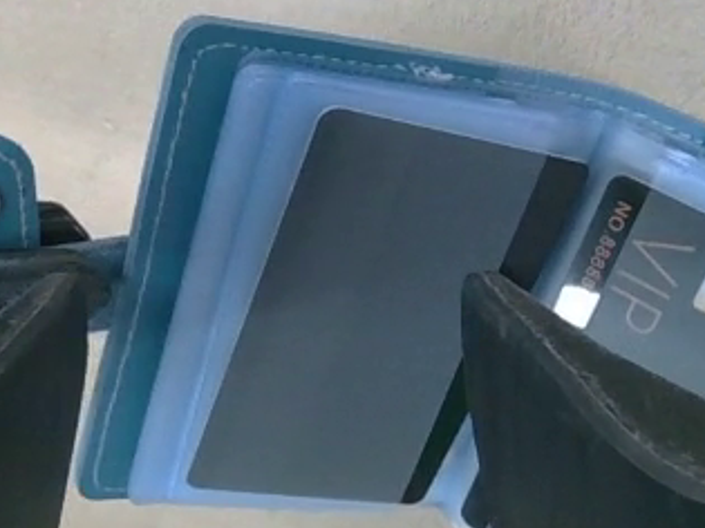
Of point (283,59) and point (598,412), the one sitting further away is point (283,59).
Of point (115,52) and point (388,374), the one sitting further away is point (115,52).
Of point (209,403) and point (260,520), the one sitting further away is point (260,520).
